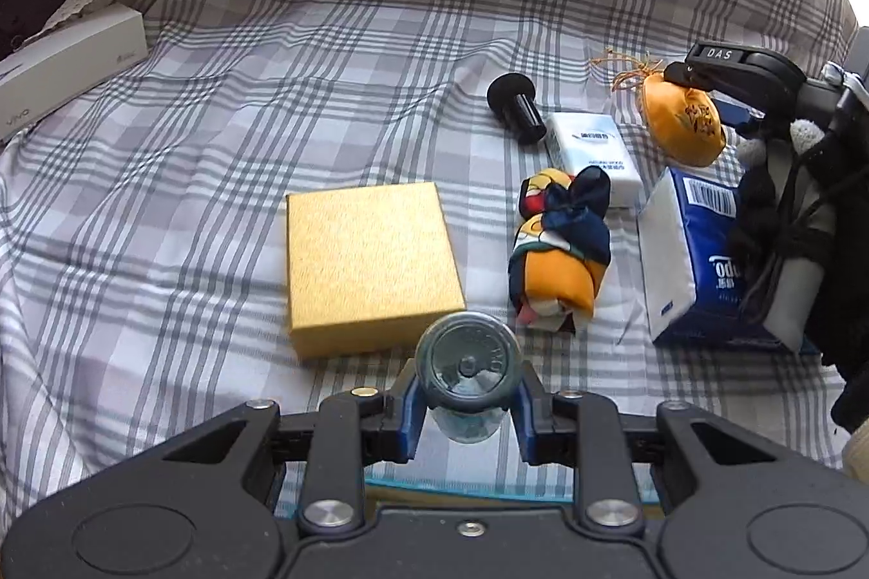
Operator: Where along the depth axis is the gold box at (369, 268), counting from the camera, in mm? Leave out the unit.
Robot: 235
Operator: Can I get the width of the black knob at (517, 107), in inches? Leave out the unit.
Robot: 1.3
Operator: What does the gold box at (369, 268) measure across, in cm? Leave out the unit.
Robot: 8.6
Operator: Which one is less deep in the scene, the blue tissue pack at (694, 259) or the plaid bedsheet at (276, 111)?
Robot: blue tissue pack
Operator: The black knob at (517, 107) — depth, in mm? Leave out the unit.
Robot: 351
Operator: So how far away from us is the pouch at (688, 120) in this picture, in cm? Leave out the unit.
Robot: 31.1
